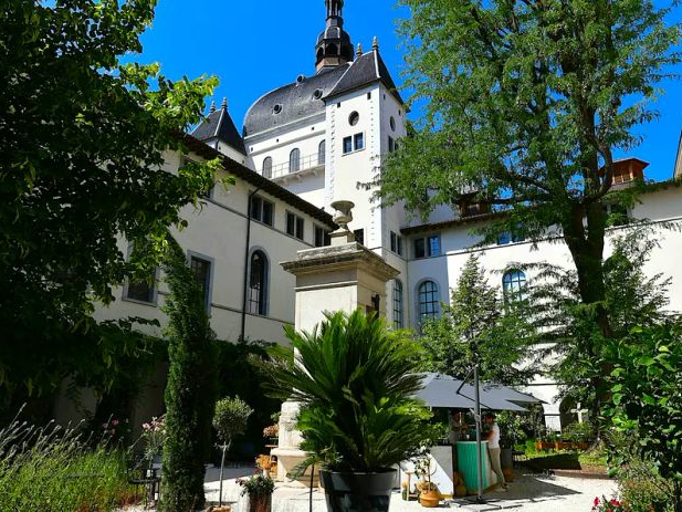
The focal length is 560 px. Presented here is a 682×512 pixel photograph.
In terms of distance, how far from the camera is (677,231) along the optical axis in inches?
944

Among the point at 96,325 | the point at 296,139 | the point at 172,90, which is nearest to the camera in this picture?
the point at 96,325

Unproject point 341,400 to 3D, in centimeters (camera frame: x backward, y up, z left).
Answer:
(-481, -125, 0)

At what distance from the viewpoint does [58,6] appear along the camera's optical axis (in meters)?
5.19

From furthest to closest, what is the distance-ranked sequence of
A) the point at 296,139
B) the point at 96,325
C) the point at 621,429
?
the point at 296,139 > the point at 96,325 > the point at 621,429

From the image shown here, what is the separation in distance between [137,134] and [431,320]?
2048cm

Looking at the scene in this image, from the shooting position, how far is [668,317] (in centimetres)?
1889

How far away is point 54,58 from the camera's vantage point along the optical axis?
4979 millimetres

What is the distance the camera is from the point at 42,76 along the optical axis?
472cm

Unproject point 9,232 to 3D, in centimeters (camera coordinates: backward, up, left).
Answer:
(-382, 16, 225)

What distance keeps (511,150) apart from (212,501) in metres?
9.40

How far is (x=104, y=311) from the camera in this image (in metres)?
16.9

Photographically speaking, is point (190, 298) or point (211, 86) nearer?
point (211, 86)

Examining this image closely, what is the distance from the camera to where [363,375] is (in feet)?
15.9

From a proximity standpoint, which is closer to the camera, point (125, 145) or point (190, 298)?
point (125, 145)

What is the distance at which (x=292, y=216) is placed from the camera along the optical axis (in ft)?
86.4

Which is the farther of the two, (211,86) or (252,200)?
(252,200)

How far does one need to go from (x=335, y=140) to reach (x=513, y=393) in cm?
2259

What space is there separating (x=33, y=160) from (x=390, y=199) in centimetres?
1195

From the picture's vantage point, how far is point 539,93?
40.2 ft

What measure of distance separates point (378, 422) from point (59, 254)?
298 cm

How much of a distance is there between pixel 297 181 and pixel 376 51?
10235mm

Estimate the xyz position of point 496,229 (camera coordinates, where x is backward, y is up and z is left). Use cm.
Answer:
(-1323, 63, -371)
